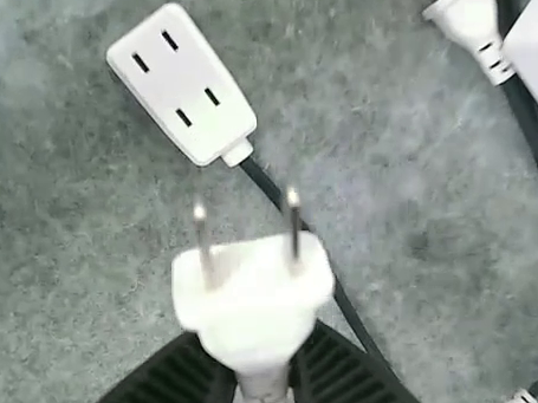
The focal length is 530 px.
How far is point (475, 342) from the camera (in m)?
0.229
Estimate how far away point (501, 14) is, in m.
0.189
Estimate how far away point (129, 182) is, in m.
0.201
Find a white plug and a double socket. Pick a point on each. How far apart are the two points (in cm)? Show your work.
White plug: at (253, 303), depth ≈ 10.5 cm
Double socket: at (182, 82), depth ≈ 17.3 cm
Difference across the image ≈ 6.9 cm
Depth difference = 17.3 − 10.5 = 6.8 cm
Distance = √(difference across the image² + depth difference²) = √(6.9² + 6.8²) = 9.7 cm
